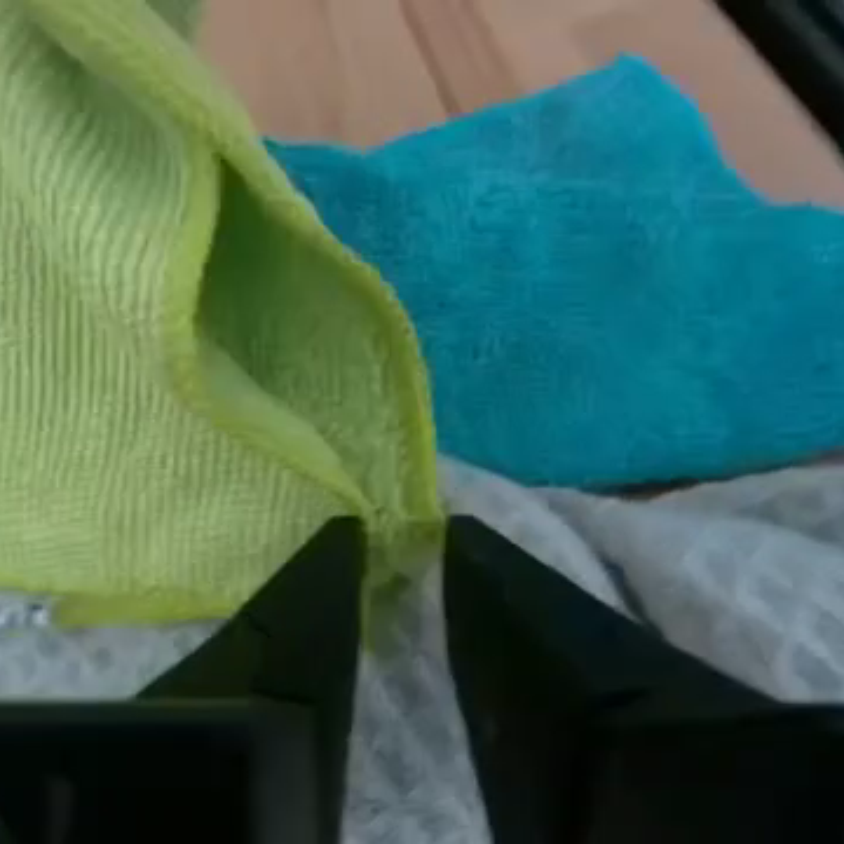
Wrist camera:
**Question:** You're looking through the wrist camera. How would you move to aim straight at the teal blue towel seen at 681,331?
**Answer:** Slide 2.5 in to the right and 0.8 in up.

**Question:** How much approach distance remains between the fingertips and the teal blue towel seen at 681,331?
**Answer:** 2.4 in from the fingertips.

